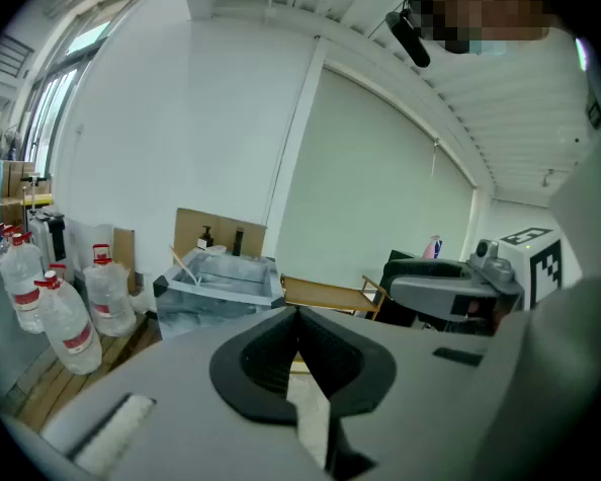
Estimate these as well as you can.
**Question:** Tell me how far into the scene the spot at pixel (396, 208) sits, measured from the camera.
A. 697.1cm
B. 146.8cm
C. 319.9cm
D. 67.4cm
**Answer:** B

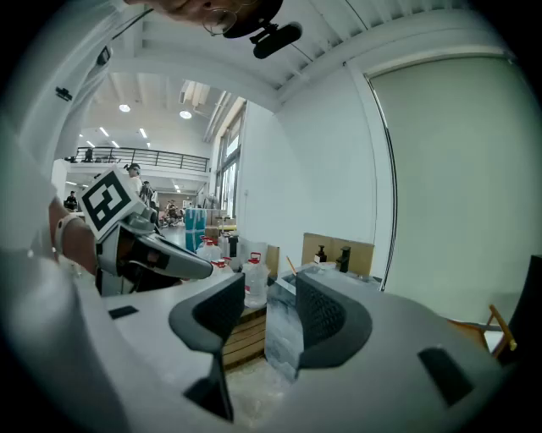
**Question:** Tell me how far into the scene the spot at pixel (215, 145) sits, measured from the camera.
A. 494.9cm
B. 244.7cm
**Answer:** A

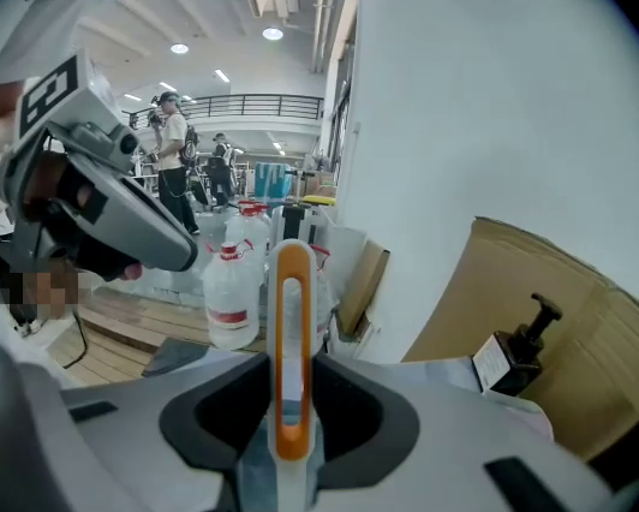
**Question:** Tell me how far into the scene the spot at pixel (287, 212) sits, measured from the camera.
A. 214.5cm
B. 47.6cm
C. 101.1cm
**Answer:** C

